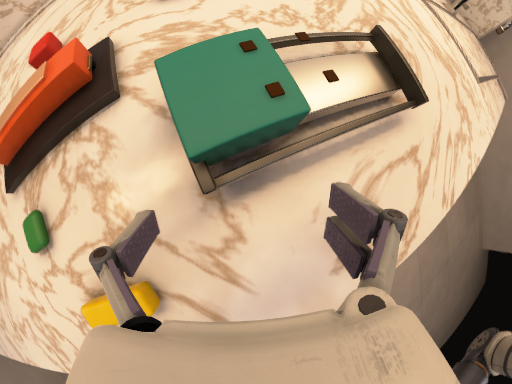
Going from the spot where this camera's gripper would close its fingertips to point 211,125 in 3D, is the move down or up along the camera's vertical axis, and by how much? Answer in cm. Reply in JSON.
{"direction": "up", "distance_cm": 5.4}

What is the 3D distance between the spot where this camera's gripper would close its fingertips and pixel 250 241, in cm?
5.3

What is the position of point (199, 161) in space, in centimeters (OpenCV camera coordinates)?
(-3.5, -1.9, 11.5)

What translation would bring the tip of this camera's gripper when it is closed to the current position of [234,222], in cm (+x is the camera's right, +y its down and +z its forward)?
(-1.0, 1.0, 4.4)

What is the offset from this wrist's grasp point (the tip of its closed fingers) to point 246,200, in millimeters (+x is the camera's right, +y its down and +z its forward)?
(1, -10, 46)

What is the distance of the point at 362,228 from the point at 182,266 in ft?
0.51

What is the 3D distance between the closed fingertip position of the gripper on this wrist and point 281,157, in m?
0.05

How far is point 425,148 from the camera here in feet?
0.69

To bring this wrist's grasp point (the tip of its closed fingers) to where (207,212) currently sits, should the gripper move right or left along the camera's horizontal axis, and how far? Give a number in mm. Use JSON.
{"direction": "left", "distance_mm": 34}

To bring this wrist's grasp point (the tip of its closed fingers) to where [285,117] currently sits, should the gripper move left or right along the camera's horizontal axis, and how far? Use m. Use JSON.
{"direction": "right", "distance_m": 0.026}

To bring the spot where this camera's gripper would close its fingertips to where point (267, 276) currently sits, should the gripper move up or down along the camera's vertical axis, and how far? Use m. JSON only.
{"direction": "down", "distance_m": 0.064}

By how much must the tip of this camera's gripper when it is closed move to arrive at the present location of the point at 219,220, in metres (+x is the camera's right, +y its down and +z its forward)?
(-0.024, 0.008, 0.042)

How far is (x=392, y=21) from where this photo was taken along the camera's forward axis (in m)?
0.22

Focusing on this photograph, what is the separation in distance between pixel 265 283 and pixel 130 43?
0.33 m

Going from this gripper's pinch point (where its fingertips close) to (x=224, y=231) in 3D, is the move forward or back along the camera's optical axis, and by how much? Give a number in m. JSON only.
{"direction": "forward", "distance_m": 0.042}

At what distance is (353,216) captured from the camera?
0.323 feet

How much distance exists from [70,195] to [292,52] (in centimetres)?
30.8

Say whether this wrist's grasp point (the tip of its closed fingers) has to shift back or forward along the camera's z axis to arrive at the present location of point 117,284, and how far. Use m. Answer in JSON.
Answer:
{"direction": "back", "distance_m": 0.071}

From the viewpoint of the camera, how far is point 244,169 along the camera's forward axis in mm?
137

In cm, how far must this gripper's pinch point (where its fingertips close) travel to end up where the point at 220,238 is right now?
5.4
